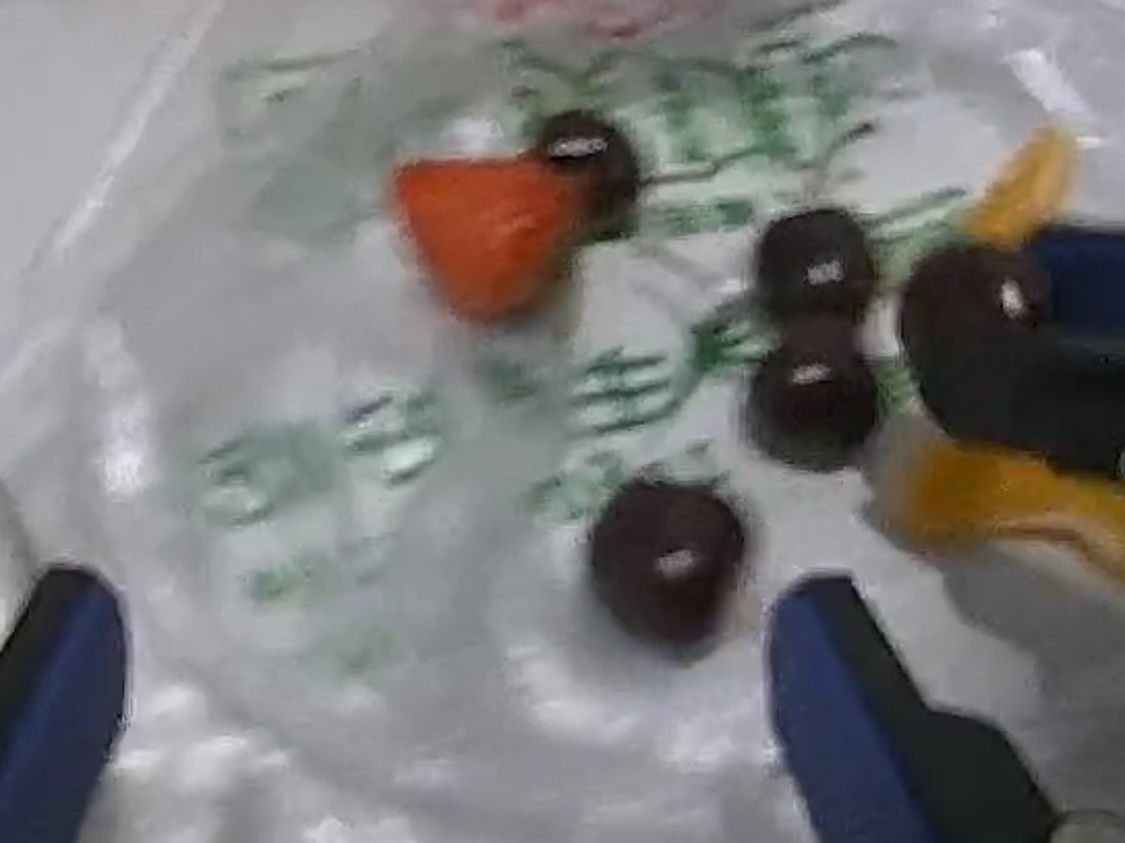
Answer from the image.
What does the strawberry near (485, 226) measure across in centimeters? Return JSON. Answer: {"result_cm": 3.1}
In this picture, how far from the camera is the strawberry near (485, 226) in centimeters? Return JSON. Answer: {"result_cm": 24.0}
